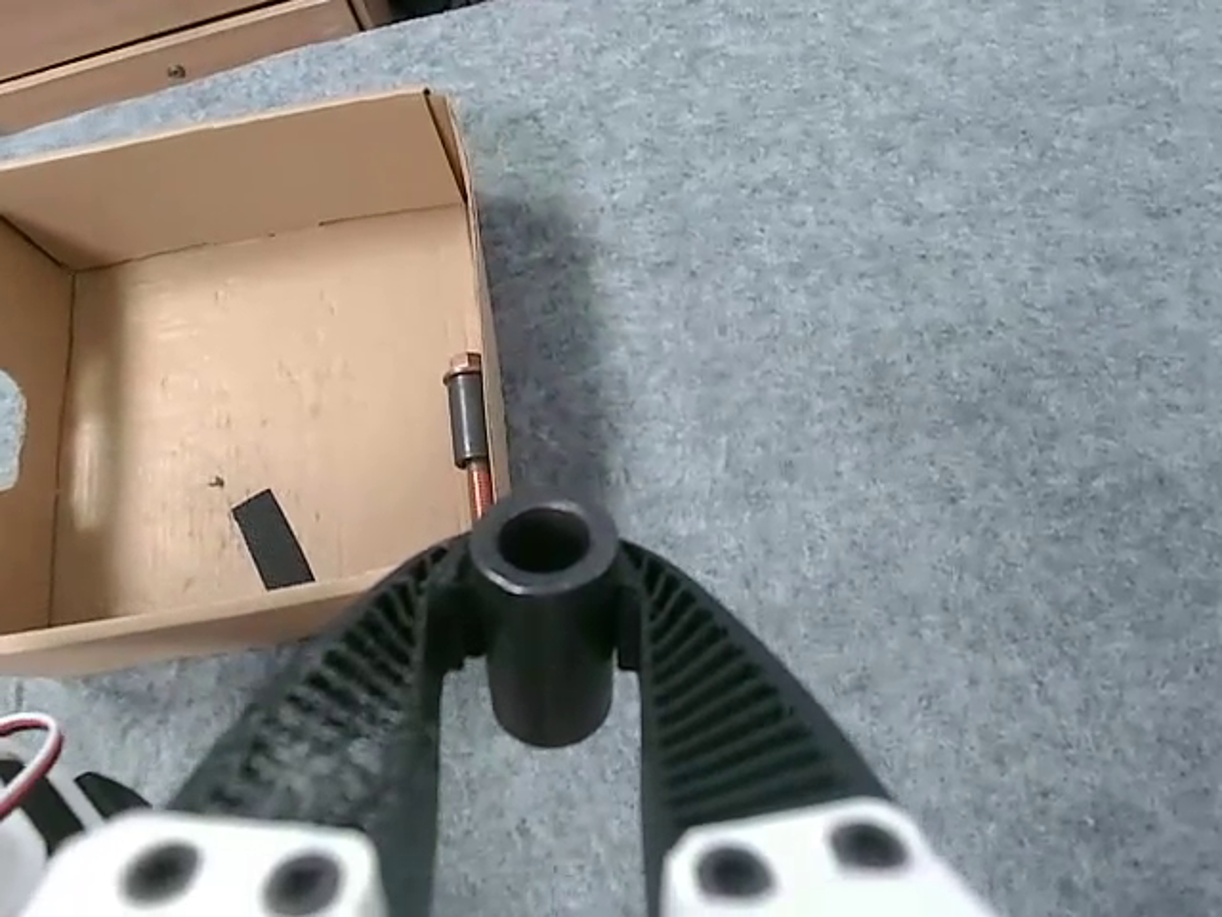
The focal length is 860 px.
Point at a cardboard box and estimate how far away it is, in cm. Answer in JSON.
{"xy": [239, 300], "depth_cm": 36.7}
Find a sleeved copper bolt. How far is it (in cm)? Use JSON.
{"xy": [464, 377], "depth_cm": 32.5}
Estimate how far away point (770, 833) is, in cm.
8.0
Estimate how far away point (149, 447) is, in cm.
35.1
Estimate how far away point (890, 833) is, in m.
0.080
